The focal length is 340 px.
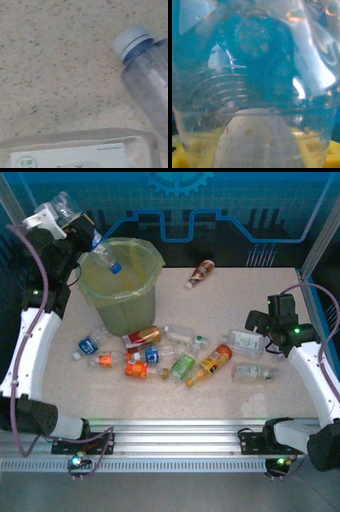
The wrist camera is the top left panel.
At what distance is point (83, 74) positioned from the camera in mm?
325

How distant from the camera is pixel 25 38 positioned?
0.35m

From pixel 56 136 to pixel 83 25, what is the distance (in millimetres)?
132

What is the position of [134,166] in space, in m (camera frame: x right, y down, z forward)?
(0.036, 0.060, 0.240)

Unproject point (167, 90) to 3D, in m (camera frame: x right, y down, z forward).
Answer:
(0.065, 0.005, 0.262)

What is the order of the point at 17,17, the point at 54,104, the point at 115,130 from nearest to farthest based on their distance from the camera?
the point at 115,130
the point at 54,104
the point at 17,17

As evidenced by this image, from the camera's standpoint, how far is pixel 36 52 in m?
0.34

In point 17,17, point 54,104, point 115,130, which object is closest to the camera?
point 115,130

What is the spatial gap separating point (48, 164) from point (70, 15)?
0.16m

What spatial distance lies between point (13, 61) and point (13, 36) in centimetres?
2.9

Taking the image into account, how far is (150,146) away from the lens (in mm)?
246

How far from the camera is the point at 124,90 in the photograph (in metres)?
0.31

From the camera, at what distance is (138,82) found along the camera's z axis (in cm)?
27.7

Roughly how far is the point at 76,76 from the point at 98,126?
5.3cm

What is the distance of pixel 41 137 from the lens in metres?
0.26

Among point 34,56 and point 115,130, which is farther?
point 34,56

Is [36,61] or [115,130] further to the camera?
[36,61]

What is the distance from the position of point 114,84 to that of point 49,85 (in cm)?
6.2

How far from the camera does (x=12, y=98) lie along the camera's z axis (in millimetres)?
328

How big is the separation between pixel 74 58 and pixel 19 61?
2.18 inches

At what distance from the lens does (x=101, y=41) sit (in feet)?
1.09

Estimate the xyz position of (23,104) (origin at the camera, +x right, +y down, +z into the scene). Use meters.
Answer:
(-0.057, 0.020, 0.324)
